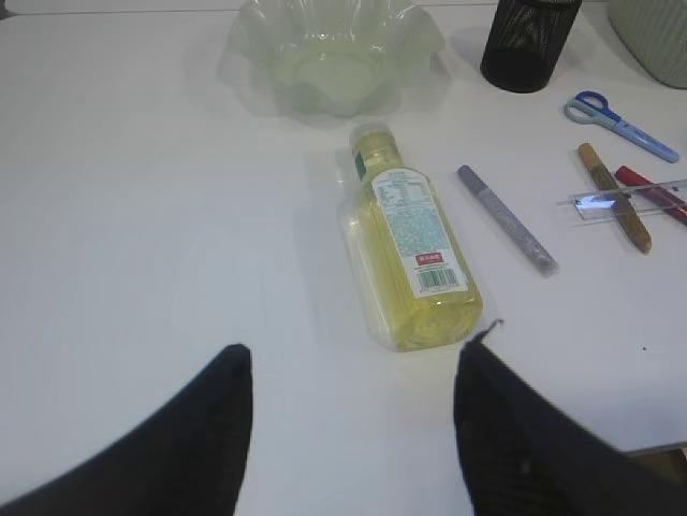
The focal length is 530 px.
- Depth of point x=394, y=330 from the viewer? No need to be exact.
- Approximately 37cm.
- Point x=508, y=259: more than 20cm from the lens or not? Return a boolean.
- True
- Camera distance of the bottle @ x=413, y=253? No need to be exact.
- Around 37cm.
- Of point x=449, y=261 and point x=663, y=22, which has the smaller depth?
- The nearer one is point x=449, y=261.
